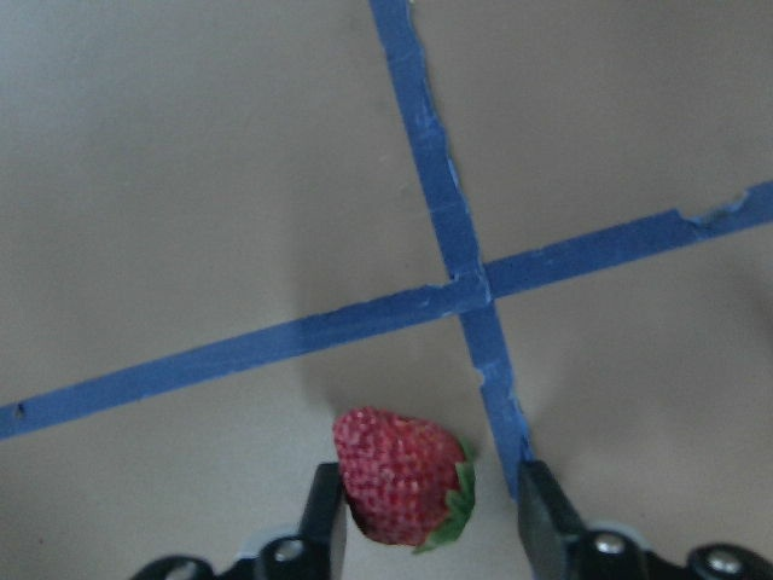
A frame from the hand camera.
### My fingers vs the small red strawberry at x=406, y=470: how far apart, left to right (cm)?
left 0.8 centimeters

### Where does the small red strawberry at x=406, y=470 lie vertically with respect to the gripper's line of approach, according to the wrist camera (cm)?
up 1.8 centimeters

### From the camera, how far is the small red strawberry at x=406, y=470?
Options: 13.4 centimeters | 25.2 centimeters
13.4 centimeters

